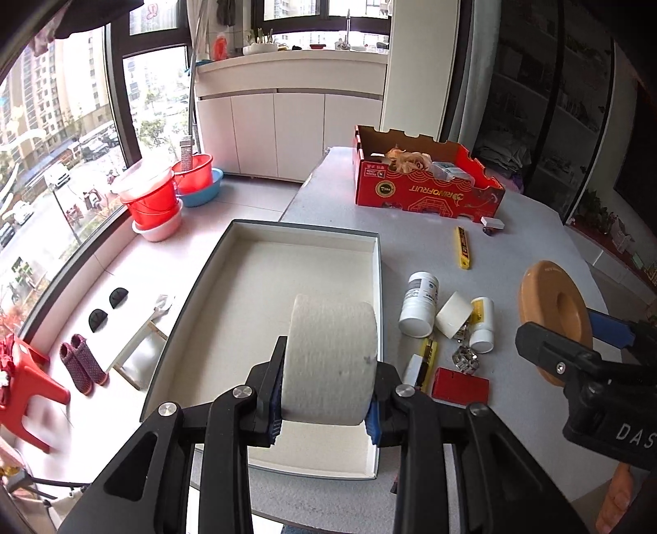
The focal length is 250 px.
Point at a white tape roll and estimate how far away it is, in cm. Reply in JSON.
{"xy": [329, 368], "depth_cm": 7.5}
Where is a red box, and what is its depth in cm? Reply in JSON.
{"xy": [382, 186], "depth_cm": 40.1}
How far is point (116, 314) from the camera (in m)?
0.644
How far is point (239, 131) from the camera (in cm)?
126.9
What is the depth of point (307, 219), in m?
0.400
